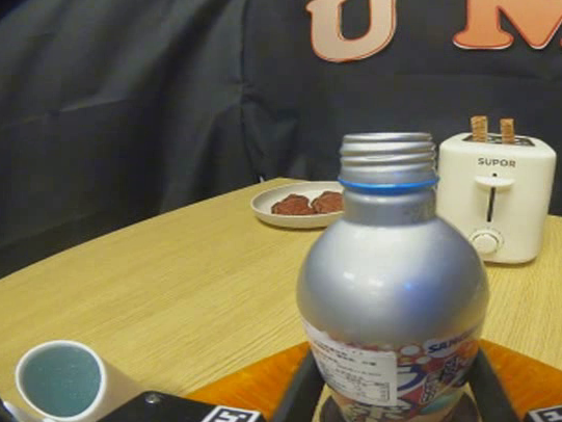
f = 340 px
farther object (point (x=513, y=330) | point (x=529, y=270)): Point (x=529, y=270)
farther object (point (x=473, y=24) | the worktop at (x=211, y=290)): Point (x=473, y=24)
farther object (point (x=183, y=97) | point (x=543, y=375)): Point (x=183, y=97)
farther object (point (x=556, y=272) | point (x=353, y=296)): Point (x=556, y=272)
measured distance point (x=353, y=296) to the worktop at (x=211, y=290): 30.4 centimetres
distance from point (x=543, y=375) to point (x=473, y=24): 71.5 centimetres
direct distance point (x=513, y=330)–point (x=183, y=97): 91.5 centimetres
